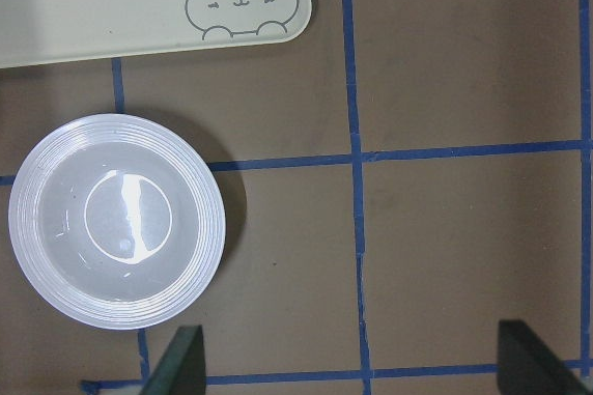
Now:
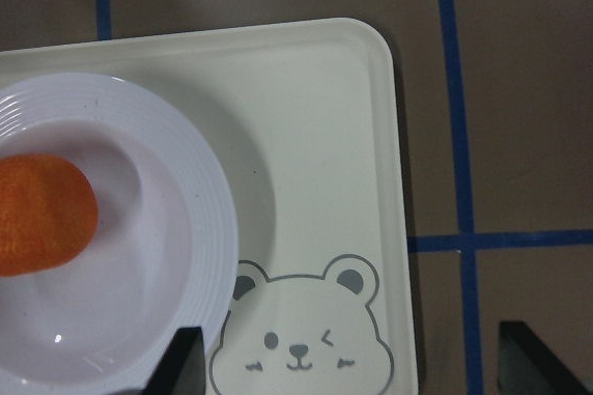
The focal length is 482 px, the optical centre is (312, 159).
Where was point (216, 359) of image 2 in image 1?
[189, 1]
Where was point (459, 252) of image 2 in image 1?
out of view
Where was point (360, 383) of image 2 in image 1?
[278, 11]
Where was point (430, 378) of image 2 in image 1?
[320, 8]
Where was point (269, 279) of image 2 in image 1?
out of view
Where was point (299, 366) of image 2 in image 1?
[241, 3]
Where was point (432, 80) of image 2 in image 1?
out of view
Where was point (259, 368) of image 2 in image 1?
[216, 6]
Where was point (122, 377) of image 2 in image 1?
[130, 15]
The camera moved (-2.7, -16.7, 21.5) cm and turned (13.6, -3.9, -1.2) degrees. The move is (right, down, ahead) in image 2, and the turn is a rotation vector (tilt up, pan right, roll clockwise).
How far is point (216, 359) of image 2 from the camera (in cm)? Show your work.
In image 1: (189, 1)
Lens distortion: small
With the camera's turn undone = (189, 1) rotated by (-13.6, 3.9, 1.2) degrees = (230, 120)
Shift in y = 120 - 359 = -239 px
Pixels from centre = 120 - 159 = -39 px
Depth = (focal length * move down - pixels from centre * move ahead) / shift = (482 * (-16.7) - (-39) * 21.5) / (-239) = (-8049.4 - (-838.5)) / (-239) = -7210.9 / (-239) = 30.2 cm
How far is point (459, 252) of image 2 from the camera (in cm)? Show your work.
In image 1: out of view, so can't triangulate
Estimated depth: about 29.9 cm
